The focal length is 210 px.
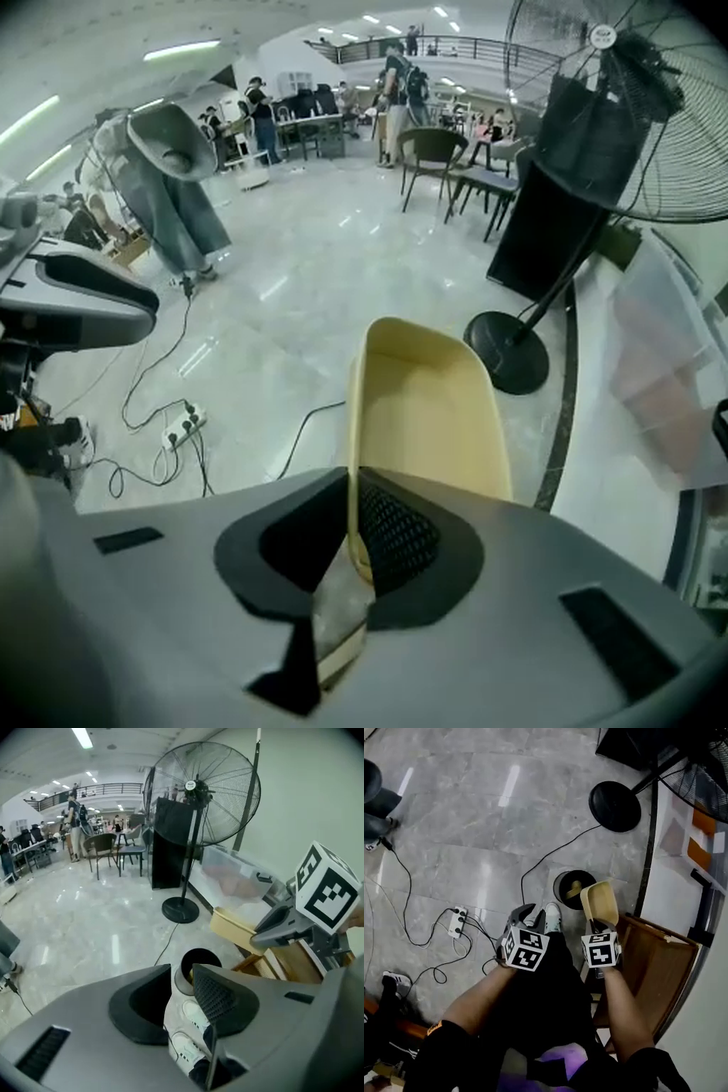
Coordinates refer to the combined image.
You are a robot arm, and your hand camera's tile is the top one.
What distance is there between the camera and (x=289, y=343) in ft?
2.968

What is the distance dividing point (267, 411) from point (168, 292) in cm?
134.6

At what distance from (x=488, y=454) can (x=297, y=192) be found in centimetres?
273.8

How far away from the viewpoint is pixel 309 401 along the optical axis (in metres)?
0.770

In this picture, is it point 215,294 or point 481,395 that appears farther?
point 215,294

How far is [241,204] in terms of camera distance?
1900mm

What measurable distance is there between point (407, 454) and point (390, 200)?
215.5cm

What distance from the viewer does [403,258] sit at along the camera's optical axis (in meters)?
1.187

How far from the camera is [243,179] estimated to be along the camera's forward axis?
210.4 centimetres

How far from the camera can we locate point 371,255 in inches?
47.65

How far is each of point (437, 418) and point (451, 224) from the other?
180.5 centimetres

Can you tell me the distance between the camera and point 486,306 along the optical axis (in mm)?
992

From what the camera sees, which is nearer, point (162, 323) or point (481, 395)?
point (481, 395)

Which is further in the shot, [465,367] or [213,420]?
[213,420]

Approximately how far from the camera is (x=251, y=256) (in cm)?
128.6

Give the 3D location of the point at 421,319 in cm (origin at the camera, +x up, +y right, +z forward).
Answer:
(20.1, 26.0, 94.9)

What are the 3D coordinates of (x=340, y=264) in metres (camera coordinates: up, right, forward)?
(0.569, -0.131, 1.168)
